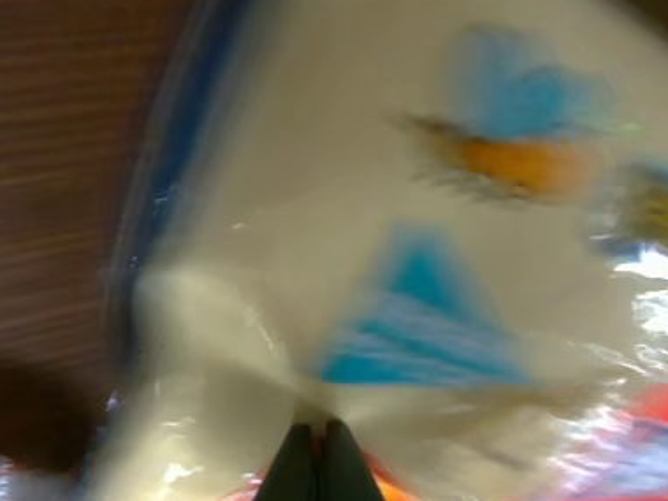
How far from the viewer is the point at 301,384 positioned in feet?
0.38

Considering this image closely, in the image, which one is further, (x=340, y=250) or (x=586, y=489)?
(x=586, y=489)

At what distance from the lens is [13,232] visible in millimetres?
86

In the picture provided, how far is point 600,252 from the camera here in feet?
0.42

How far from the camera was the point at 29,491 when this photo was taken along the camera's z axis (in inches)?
4.04

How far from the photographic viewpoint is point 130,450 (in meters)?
0.11

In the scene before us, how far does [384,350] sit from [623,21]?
0.08 m

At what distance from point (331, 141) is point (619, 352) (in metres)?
0.09

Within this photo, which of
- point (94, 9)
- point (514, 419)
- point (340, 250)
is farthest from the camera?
point (514, 419)

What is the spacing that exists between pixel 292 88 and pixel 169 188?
0.085 ft

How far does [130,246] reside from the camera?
9.3cm

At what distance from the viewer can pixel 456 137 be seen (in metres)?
0.11

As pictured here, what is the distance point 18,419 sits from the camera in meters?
0.10

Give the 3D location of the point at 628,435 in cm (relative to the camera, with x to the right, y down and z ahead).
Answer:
(7.7, 4.8, 15.0)

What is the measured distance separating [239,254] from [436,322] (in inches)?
1.78

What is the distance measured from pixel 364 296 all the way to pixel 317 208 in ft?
0.07

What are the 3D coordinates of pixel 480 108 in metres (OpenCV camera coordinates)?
(0.027, -0.026, 0.106)

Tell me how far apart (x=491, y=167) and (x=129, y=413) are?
3.26 inches

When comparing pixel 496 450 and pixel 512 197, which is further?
pixel 496 450

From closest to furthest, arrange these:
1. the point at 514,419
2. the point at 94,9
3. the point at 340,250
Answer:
the point at 94,9, the point at 340,250, the point at 514,419

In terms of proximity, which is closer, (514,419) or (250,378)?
(250,378)

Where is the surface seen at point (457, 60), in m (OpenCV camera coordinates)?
(0.022, -0.034, 0.101)

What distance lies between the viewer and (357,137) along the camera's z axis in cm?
10.1
